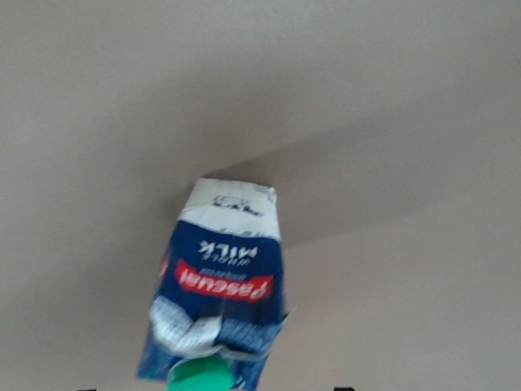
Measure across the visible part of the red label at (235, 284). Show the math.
True size ≈ 5.3 cm
Endpoints: (176, 274), (270, 291)
Size in the image = sqrt((270 - 176)^2 + (291 - 274)^2) = 96 px
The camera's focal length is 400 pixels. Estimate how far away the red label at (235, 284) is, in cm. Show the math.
Distance = focal length * true size / size in the image = 400 * 5.3 / 96 = 22.1 cm
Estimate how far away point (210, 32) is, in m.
0.31
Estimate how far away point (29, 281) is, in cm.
42.2
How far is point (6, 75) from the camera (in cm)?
32.6
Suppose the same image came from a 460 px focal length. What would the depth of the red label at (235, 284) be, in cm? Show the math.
Distance = focal length * true size / size in the image = 460 * 5.3 / 96 = 25.4 cm
